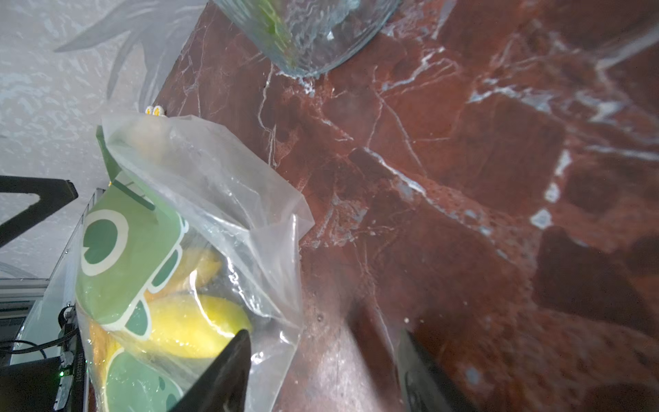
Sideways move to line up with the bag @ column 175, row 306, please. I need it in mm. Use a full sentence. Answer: Relative to the jaws, the side-to-side position of the bag is 83 millimetres left.
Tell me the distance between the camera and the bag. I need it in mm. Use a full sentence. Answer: The distance between the lens and the bag is 130 millimetres.
